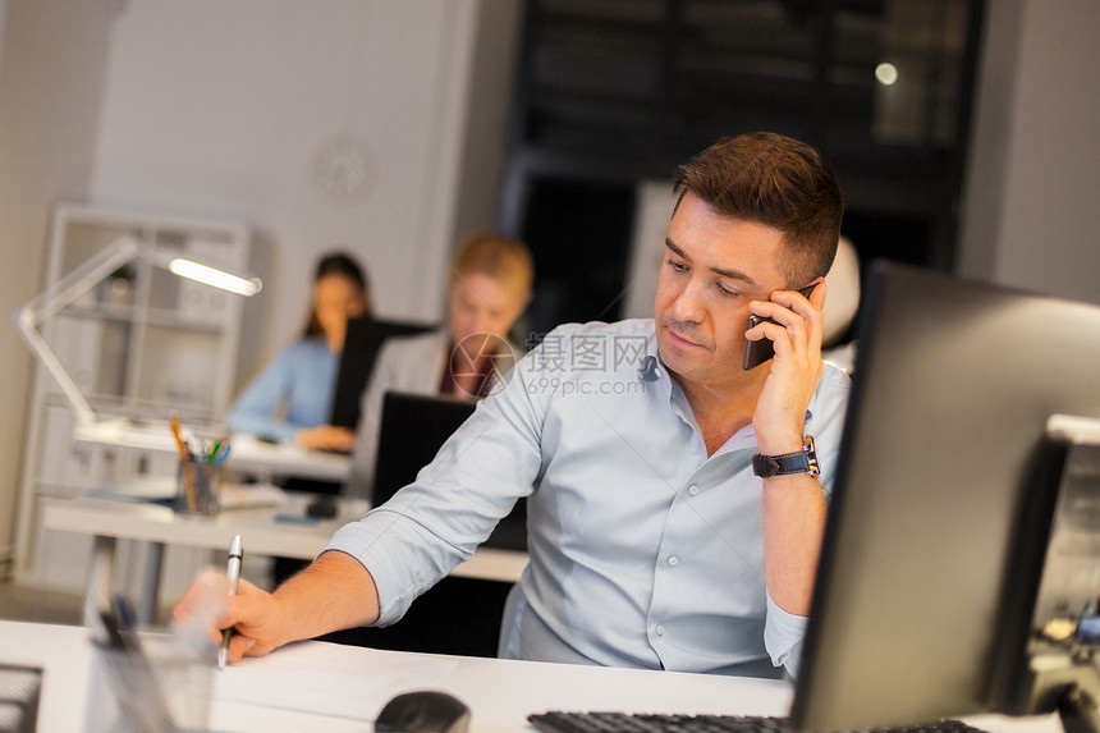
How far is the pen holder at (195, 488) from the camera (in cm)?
201.8
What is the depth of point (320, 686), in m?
0.919
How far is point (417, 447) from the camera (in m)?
1.589
